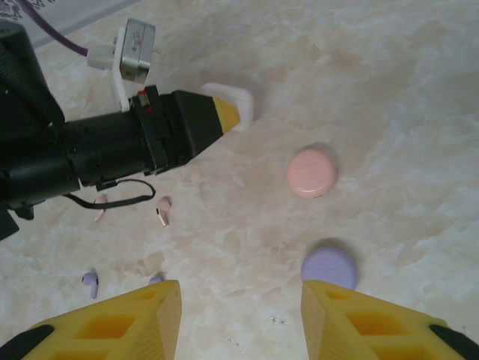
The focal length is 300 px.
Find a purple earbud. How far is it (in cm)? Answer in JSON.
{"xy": [90, 277], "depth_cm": 37.1}
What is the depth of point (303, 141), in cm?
32.0
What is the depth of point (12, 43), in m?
0.167
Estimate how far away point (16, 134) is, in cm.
19.3
